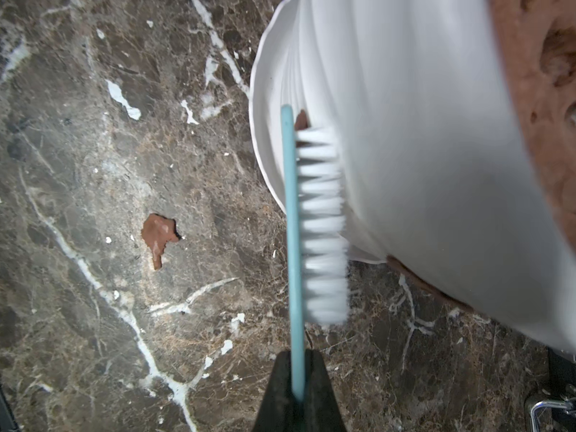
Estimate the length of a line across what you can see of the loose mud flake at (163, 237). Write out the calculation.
Real span ≈ 2.5 cm
Opposite edges: (146, 244), (177, 232)
Span in the image = sqrt((177 - 146)^2 + (244 - 232)^2) = 33 px
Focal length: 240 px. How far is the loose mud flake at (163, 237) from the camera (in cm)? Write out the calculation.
Distance = focal length * real span / span in the image = 240 * 2.5 / 33 = 18.2 cm
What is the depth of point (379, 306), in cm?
22.9
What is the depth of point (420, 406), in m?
0.247
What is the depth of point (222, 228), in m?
0.197
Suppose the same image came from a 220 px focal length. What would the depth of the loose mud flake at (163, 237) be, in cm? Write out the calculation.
Distance = focal length * real span / span in the image = 220 * 2.5 / 33 = 16.7 cm
